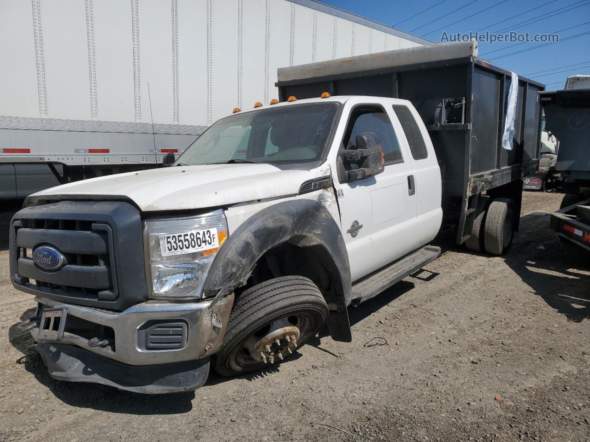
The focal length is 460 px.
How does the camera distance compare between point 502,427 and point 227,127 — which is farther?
point 227,127

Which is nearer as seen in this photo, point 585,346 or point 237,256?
point 237,256

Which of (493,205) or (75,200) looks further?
(493,205)

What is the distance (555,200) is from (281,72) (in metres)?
9.81

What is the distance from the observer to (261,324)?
2850 mm

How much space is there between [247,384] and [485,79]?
187 inches

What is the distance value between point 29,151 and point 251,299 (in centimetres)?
516

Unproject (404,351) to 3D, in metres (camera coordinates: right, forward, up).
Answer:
(0.88, 3.70, -1.06)

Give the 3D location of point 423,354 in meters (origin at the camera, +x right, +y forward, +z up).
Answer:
(1.03, 3.66, -1.07)

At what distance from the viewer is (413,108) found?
5020 millimetres

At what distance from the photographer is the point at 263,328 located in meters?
3.04

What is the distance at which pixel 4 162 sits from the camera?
249 inches

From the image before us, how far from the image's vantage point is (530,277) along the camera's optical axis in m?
5.64

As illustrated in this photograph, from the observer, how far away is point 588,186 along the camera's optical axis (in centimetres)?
693

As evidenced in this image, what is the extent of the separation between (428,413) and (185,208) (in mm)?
1942

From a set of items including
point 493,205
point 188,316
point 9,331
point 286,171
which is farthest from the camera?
point 493,205

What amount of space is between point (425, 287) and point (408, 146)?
170 centimetres

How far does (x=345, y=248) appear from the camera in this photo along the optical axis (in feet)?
11.2

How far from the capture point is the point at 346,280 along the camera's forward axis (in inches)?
134

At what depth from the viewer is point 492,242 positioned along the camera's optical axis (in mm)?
6379

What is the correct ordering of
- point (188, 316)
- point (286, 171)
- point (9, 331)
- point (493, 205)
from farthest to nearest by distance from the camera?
point (493, 205) → point (9, 331) → point (286, 171) → point (188, 316)

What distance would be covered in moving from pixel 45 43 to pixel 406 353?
6070 millimetres

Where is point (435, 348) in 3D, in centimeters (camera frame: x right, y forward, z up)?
(115, 378, -105)
